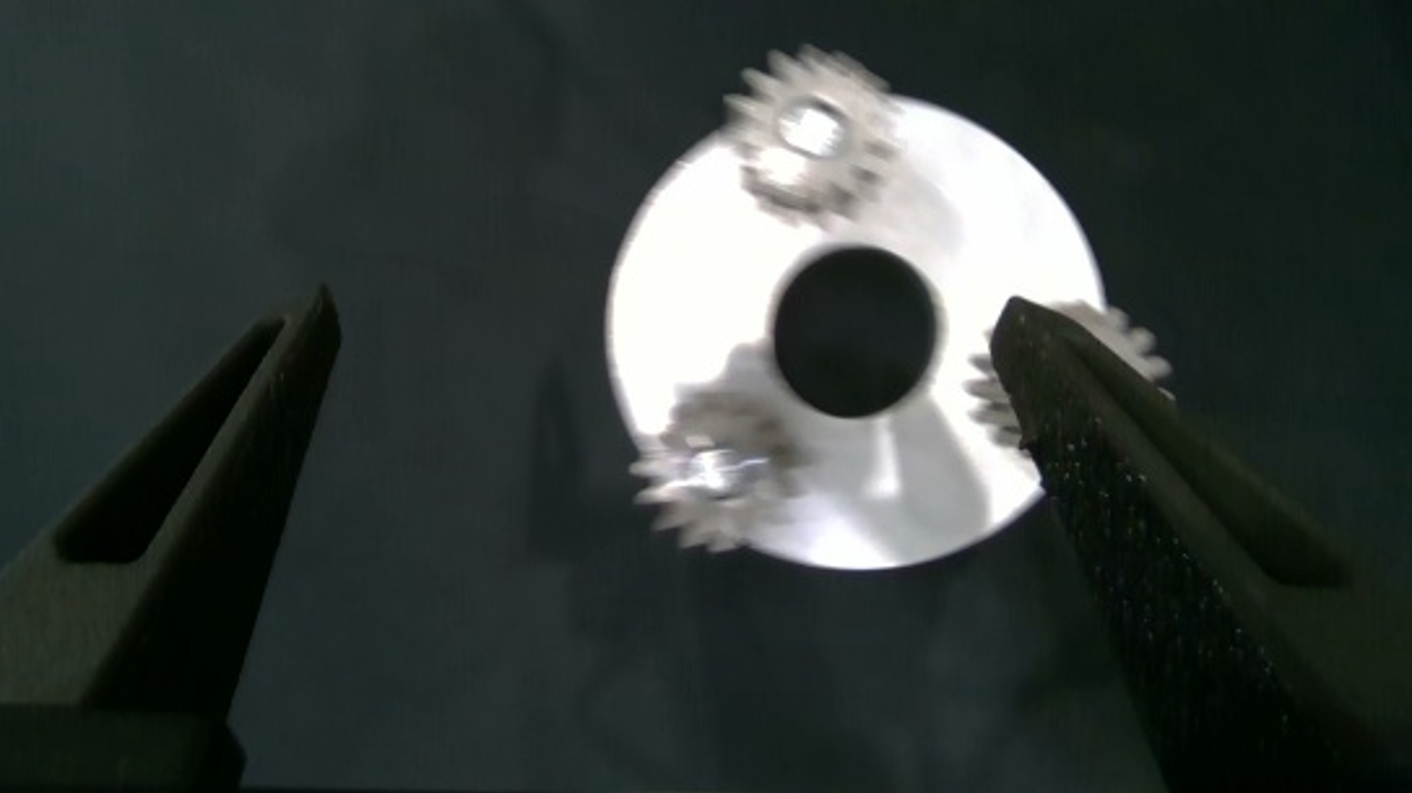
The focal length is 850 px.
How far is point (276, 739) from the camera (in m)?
0.273
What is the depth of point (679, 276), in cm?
24.5
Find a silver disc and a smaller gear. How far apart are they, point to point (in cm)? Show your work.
Silver disc: at (911, 479), depth ~ 23.7 cm
Smaller gear: at (807, 131), depth ~ 21.6 cm
Offset in the image plane ~ 9.9 cm
Depth offset = 23.7 - 21.6 = 2.1 cm
Total distance = sqrt(offset in the image plane**2 + depth offset**2) = sqrt(9.9**2 + 2.1**2) = 10.1 cm
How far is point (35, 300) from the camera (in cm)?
28.7
